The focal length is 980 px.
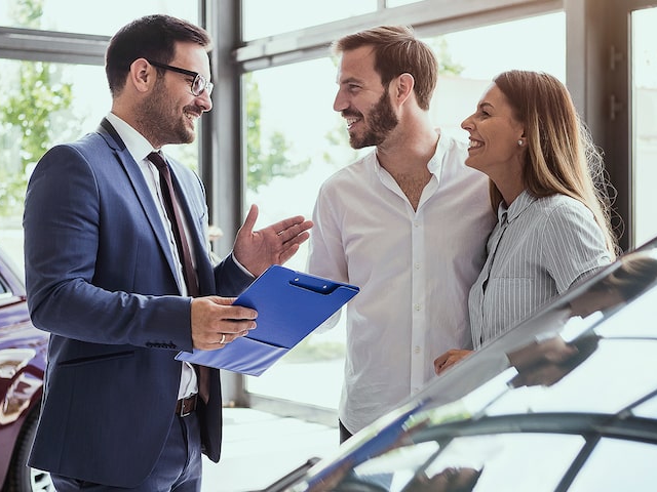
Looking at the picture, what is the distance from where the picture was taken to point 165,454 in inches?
76.4

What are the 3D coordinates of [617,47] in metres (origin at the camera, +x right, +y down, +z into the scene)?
(1.24, -0.85, 4.20)

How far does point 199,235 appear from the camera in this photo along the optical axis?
2140mm

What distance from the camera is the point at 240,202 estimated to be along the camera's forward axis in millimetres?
6865

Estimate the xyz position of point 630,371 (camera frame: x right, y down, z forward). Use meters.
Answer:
(0.31, 0.13, 1.00)

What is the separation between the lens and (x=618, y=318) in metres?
1.08

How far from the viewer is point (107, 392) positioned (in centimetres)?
186

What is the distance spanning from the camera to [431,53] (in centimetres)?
244

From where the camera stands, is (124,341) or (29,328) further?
(29,328)

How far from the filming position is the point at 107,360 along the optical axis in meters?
1.88

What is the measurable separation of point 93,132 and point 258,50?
4.65 m

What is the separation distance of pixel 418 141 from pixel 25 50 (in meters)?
4.64

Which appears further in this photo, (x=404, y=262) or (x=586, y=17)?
(x=586, y=17)

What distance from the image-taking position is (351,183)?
2334 mm

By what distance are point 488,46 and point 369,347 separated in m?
3.13

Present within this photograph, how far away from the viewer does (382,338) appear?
7.31ft

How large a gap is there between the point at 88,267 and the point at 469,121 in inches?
32.9

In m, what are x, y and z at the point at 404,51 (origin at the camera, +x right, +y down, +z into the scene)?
(0.19, -0.47, 2.38)

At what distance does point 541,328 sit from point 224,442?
4.70 m

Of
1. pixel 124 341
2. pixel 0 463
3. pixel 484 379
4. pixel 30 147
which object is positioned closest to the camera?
pixel 484 379

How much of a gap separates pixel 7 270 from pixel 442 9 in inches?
102

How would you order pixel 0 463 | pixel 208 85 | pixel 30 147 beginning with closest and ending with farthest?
pixel 208 85 → pixel 0 463 → pixel 30 147

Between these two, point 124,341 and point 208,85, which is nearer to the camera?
point 124,341
